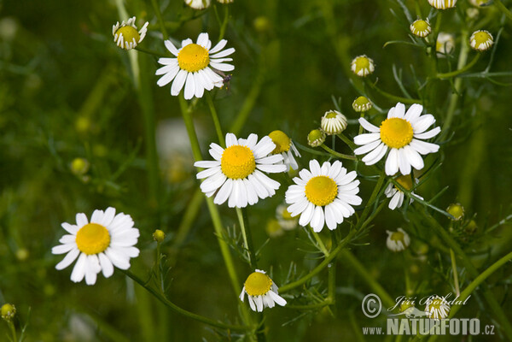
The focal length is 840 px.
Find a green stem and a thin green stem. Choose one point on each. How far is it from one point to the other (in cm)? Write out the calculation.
Green stem: pixel (209, 200), depth ≈ 23.4 cm
Thin green stem: pixel (181, 309), depth ≈ 19.6 cm
Difference in the image plane ≈ 2.5 cm
Depth difference = 23.4 − 19.6 = 3.8 cm
Distance = √(difference in the image plane² + depth difference²) = √(2.5² + 3.8²) = 4.5 cm
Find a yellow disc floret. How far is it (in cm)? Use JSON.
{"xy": [396, 132], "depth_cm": 19.1}
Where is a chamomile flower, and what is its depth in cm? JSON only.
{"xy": [241, 171], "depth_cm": 19.8}
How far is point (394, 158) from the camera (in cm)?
19.1
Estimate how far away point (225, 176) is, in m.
0.201
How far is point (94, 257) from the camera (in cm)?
18.8
